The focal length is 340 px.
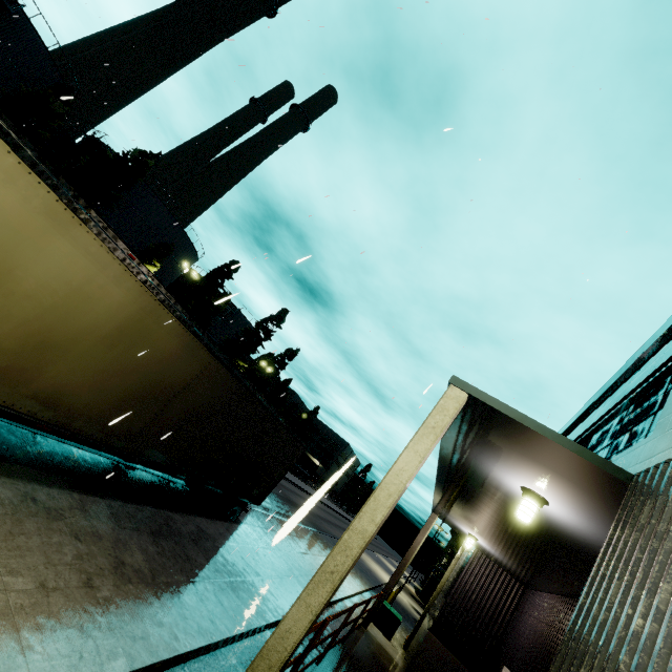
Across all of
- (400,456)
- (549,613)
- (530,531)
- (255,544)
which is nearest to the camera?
(400,456)

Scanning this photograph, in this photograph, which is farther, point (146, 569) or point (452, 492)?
point (452, 492)

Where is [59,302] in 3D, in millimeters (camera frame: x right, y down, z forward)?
(-3824, -457, 4645)

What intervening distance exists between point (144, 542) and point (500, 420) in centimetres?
694

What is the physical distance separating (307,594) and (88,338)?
4697mm

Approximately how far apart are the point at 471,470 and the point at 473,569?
9.62m

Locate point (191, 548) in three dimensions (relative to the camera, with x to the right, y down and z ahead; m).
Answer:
(-3.37, 4.96, 7.84)

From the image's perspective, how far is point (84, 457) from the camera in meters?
7.57

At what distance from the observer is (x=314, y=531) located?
79.0 ft

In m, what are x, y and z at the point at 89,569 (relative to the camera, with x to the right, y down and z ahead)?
(-3.60, 3.42, 4.91)

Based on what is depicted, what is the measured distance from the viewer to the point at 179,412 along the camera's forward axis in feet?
24.0

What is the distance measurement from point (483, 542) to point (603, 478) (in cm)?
967

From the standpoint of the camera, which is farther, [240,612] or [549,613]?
[549,613]

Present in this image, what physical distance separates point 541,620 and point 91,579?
11553mm

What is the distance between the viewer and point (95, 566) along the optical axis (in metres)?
5.04

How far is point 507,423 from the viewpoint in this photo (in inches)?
163

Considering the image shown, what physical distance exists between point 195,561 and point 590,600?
7596 millimetres

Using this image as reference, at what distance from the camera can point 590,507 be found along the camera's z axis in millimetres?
4293

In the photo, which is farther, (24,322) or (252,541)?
(252,541)

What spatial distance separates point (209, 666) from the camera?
5.50 meters

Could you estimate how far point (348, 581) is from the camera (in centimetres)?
1858

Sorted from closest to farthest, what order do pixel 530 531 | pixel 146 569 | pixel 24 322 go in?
1. pixel 24 322
2. pixel 146 569
3. pixel 530 531

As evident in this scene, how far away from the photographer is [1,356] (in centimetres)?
443
